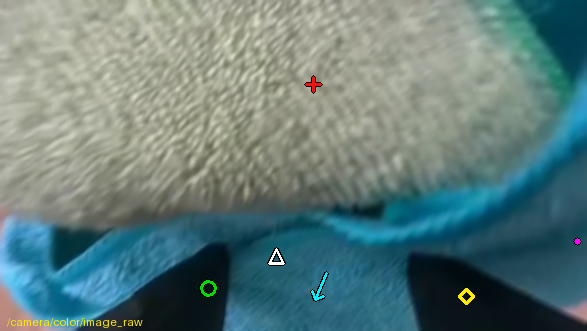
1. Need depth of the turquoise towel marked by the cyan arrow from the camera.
Approximately 0.11 m.
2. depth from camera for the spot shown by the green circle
That's 0.08 m.
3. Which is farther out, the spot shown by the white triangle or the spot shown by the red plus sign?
The spot shown by the white triangle is the more distant one.
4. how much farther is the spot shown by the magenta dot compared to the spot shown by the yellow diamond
The spot shown by the magenta dot is farther by 0.02 m.
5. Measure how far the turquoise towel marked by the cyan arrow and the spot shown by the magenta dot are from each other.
That's roughly 0.07 m.
